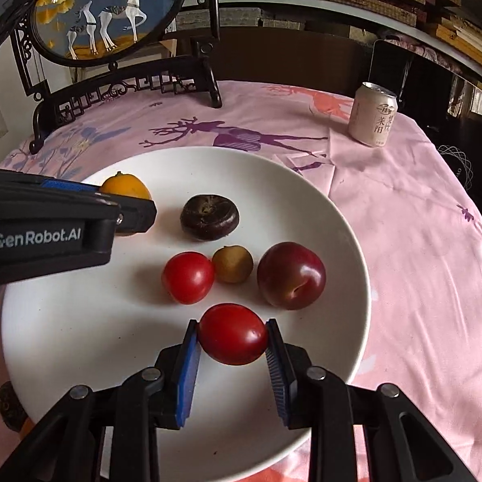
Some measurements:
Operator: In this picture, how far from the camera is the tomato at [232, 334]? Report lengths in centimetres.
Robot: 10.2 cm
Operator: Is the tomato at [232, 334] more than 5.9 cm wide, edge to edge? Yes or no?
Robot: no
